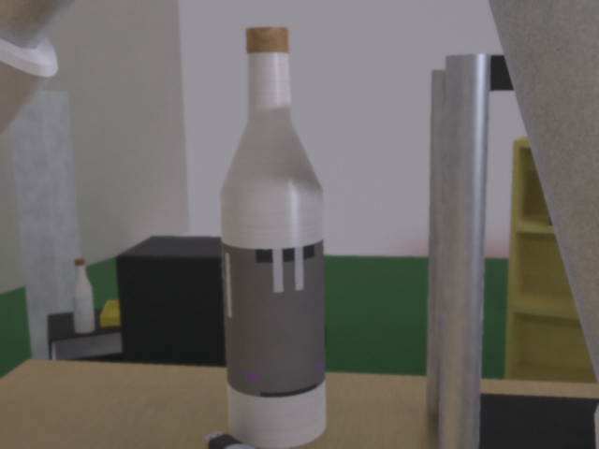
How far away does the point at 133,315 sit from the point where this was shot in cm? Leave out the unit. -> 162.3
the depth at the bottle at pixel 272,265 in cm? Leave out the unit. -> 48.1
Which has the lower depth value, the point at 259,421 or the point at 181,128? -> point at 259,421
What's the z-distance of the point at 217,309 from the camera in cm? Leave out the unit. -> 158.7
distance from camera to the point at 311,293 in cm? Leave out the unit. -> 49.8
How far into the scene is the point at 294,163, counting from the camera in cm? Leave out the unit. -> 48.4
For this image, determine the depth of the point at 543,186. Give it in cm. Leave out the unit. -> 15.8
